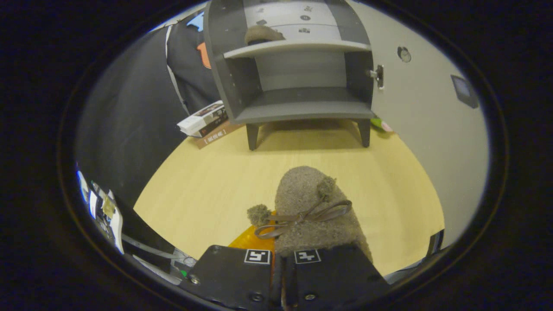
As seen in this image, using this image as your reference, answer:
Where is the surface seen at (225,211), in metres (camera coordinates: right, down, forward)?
(-0.124, 0.139, 0.275)

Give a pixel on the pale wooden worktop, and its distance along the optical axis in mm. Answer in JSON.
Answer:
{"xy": [207, 181], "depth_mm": 360}

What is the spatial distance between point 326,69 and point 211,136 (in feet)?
1.83

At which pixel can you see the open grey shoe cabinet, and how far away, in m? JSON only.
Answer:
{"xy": [298, 65], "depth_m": 0.419}

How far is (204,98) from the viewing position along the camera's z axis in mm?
749

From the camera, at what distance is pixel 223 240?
0.21 meters

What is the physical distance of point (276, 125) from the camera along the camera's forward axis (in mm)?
549

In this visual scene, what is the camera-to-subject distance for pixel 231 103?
12.75 inches

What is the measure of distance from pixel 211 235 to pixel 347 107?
1.593 ft

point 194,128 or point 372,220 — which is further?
point 194,128

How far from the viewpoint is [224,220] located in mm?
254

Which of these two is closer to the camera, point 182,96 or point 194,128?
point 194,128

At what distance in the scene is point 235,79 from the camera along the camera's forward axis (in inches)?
12.59

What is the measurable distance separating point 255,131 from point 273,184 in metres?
0.20

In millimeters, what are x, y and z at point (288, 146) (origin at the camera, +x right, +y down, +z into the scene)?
(24, -40, 436)

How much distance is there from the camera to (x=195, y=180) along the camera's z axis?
0.37m

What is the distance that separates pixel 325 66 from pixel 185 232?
0.75 m

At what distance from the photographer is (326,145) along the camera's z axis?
41.0cm

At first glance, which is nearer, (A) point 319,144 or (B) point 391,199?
(B) point 391,199

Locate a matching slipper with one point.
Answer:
[261,33]
